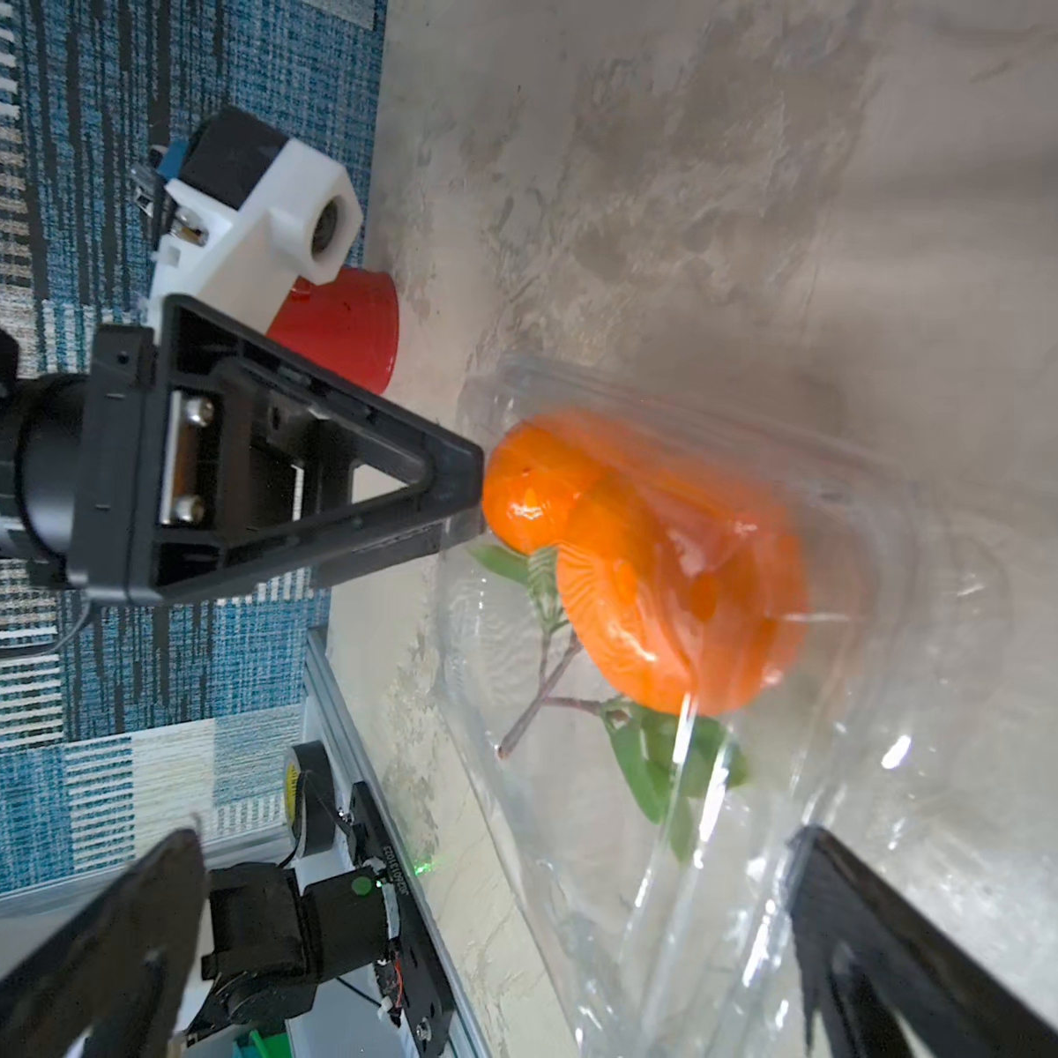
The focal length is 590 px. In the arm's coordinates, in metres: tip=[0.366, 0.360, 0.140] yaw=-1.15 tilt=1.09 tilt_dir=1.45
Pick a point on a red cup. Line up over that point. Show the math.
Red cup: at (356, 321)
Going straight down, the gripper lands at: (897, 732)
Error right in the picture ≈ -0.346 m
Error up in the picture ≈ 0.194 m
Picture right, in the arm's axes = (cos(yaw), sin(yaw)) = (cos(-1.15), sin(-1.15)) = (0.408, -0.913)
Picture up, in the arm's axes = (-sin(yaw), cos(yaw)) = (0.913, 0.408)
Move = error right × picture right + error up × picture up = -0.346 × (0.408, -0.913) + 0.194 × (0.913, 0.408) = (0.036, 0.395) m
New position = tip + move = (0.366, 0.360) + (0.036, 0.395) = (0.402, 0.755) m
Distance to move = √(0.036² + 0.395²) = 0.397 m
Lined up already (within 0.02 m)? 0.397 ≥ 0.02, so no
